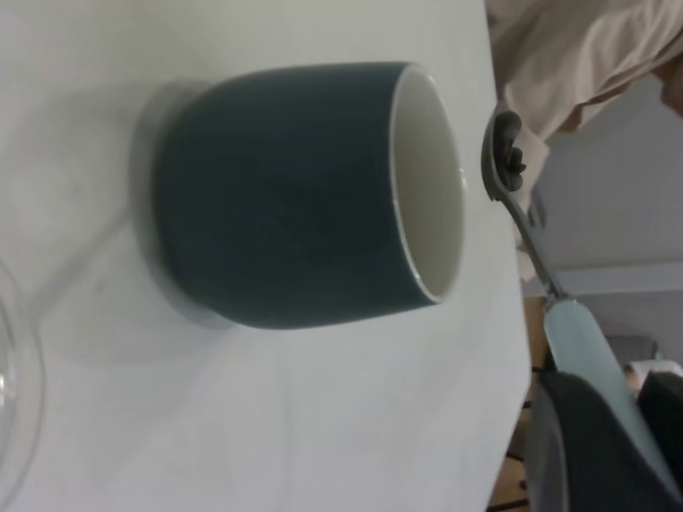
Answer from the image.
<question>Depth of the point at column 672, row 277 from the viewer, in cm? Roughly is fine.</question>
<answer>153 centimetres or so.</answer>
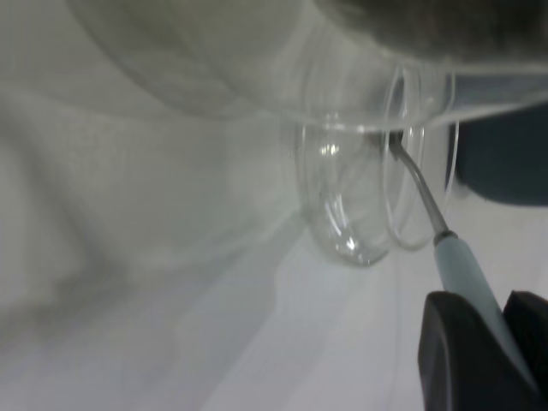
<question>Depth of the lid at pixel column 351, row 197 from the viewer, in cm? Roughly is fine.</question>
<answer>20 centimetres or so.</answer>
